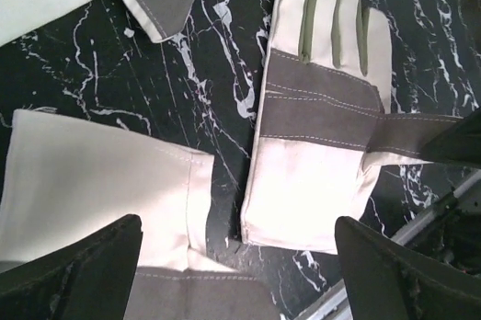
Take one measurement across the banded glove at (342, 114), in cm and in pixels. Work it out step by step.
True span ≈ 14.7 cm
Opposite edges: (259, 101), (440, 130)
Span in pixels = sqrt((440 - 259)^2 + (130 - 101)^2) = 183 px
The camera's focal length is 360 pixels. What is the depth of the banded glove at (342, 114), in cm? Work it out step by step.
Depth = focal length * true span / span in pixels = 360 * 14.7 / 183 = 28.9 cm
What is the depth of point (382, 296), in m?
0.10
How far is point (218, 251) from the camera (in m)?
0.27
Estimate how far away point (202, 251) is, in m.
0.26
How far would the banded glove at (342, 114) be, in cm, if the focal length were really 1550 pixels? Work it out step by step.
Depth = focal length * true span / span in pixels = 1550 * 14.7 / 183 = 124.5 cm
